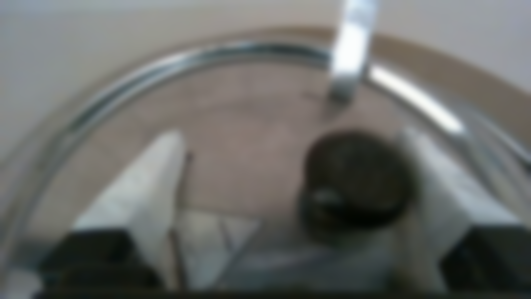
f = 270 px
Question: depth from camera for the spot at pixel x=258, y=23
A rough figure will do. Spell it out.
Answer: Twenty-three centimetres.

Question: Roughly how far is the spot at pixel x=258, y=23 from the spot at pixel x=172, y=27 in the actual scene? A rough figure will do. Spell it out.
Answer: Seven centimetres.

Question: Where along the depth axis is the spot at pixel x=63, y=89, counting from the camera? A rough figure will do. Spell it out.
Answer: Nineteen centimetres.

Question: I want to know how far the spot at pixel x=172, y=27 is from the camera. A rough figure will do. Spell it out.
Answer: Twenty-two centimetres.

